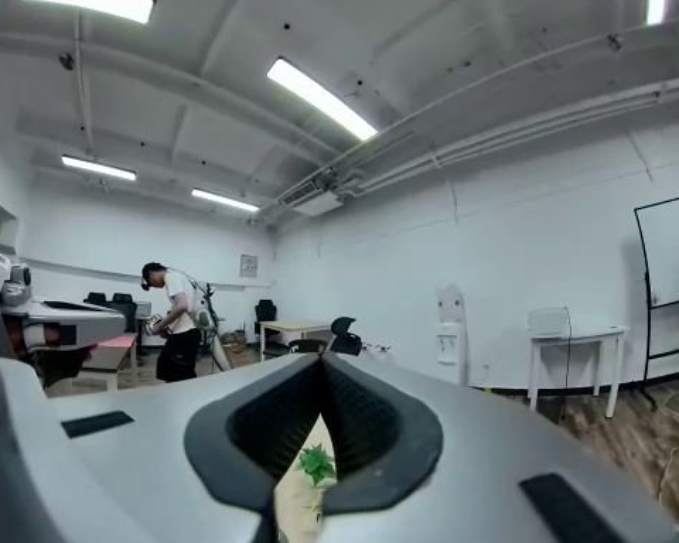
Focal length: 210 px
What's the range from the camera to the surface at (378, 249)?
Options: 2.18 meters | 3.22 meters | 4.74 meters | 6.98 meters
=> 3.22 meters
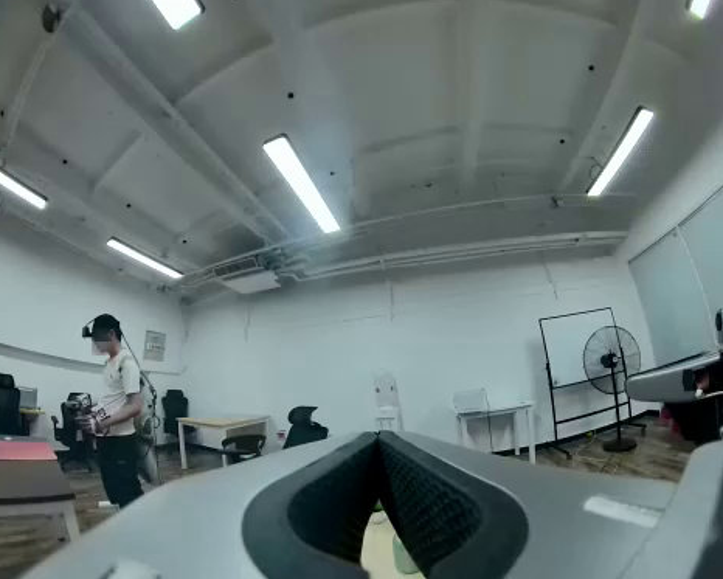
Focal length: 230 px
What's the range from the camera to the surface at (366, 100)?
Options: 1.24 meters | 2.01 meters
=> 2.01 meters
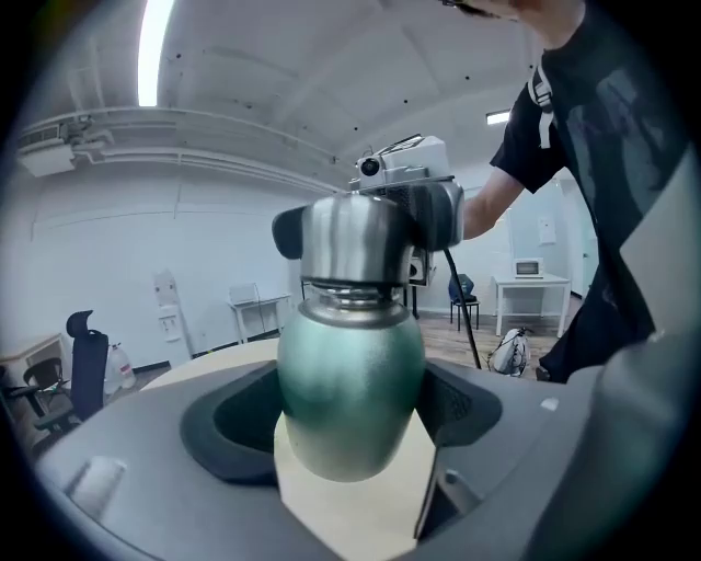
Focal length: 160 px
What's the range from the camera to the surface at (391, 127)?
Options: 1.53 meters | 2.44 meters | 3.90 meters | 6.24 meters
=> 2.44 meters
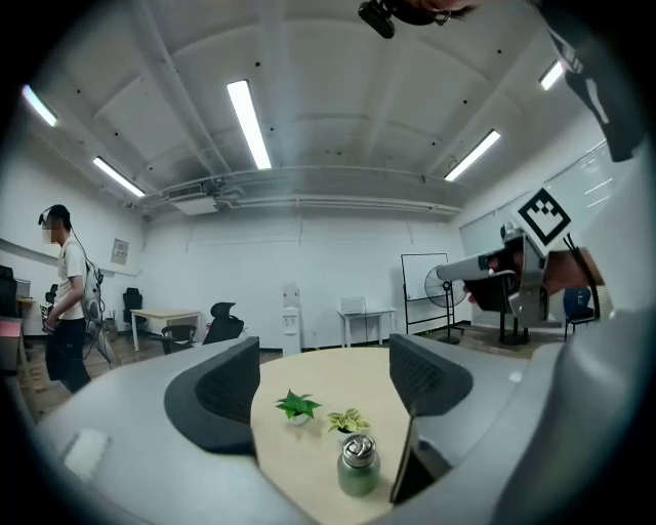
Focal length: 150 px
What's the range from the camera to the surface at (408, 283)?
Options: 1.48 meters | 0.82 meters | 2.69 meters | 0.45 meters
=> 2.69 meters
